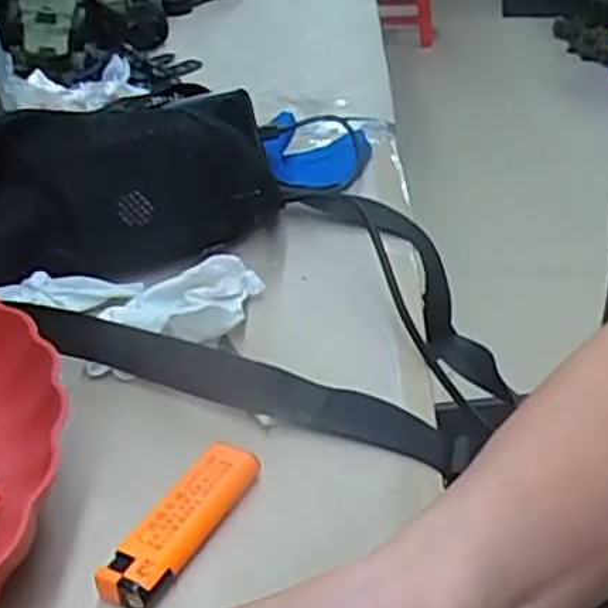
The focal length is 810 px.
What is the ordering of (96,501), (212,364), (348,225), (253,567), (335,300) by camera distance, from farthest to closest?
(348,225)
(335,300)
(212,364)
(96,501)
(253,567)

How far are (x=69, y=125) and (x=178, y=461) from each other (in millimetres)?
220

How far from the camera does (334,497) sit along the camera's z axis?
13.30 inches

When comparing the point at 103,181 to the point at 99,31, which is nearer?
the point at 103,181

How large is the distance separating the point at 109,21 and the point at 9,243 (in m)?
0.569

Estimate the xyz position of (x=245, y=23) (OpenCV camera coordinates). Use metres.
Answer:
(-0.084, -0.401, 1.154)

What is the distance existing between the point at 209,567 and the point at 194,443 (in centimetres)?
7.8

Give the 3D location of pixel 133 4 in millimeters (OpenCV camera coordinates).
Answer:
(-204, -358, 963)

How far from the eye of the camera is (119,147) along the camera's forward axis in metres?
0.470

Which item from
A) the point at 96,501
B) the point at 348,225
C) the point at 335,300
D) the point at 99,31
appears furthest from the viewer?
the point at 99,31

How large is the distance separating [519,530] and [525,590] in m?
0.017

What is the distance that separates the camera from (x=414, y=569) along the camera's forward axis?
0.222 metres

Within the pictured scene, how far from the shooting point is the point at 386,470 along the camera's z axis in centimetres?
35.0

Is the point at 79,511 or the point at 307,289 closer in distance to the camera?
the point at 79,511

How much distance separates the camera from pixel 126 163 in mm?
472

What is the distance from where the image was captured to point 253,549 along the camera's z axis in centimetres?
31.1

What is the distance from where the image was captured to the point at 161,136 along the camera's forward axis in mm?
465

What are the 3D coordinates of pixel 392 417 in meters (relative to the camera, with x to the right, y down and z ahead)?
(0.040, 0.052, 0.371)

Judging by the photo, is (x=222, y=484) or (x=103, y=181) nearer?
(x=222, y=484)

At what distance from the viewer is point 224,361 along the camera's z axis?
1.260ft

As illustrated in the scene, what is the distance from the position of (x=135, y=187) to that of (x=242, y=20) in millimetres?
762

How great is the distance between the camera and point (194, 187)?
1.612 feet

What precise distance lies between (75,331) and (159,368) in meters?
0.047
